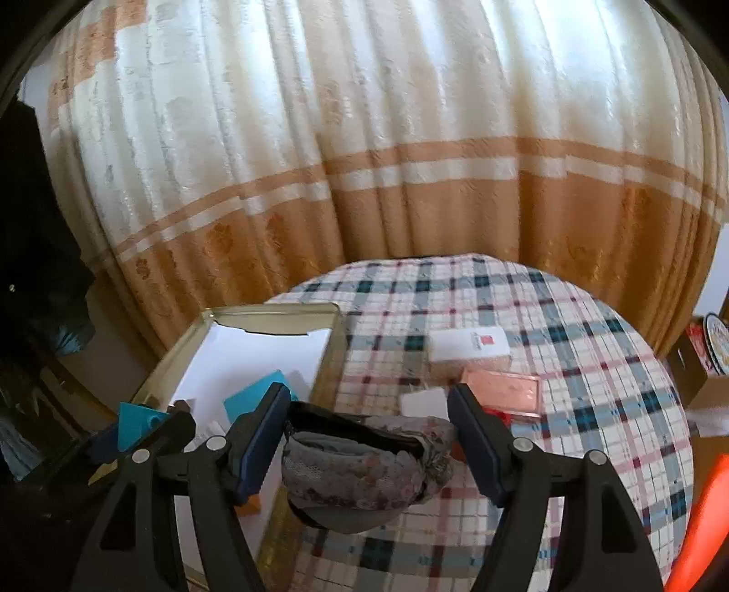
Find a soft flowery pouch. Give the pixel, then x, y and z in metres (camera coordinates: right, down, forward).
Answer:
(365, 469), at (-0.001, 0.046, 0.074)

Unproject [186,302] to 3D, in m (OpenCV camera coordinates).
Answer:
(-0.605, -0.038, 0.796)

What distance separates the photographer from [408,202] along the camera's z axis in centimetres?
42.9

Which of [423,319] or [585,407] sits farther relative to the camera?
[423,319]

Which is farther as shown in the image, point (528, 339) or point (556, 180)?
point (556, 180)

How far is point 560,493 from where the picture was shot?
0.056 m

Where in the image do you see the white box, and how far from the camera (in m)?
[469,344], 0.246 m

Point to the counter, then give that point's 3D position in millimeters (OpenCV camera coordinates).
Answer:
(570, 364), at (199, 50, 219)

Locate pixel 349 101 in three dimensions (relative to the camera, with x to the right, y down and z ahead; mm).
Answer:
(-29, -340, 352)

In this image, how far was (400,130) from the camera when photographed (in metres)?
0.357

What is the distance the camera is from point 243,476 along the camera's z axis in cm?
6.1

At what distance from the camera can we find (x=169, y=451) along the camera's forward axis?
0.314 feet

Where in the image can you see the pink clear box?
(506, 387)

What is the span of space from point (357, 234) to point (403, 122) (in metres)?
0.222

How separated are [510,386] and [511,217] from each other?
28.3 centimetres

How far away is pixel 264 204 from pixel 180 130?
299 mm

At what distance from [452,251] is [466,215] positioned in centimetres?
6.9

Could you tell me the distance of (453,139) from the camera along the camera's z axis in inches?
13.85

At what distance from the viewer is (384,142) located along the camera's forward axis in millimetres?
378

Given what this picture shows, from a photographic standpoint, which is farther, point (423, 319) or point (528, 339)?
point (423, 319)

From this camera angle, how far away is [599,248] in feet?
1.388
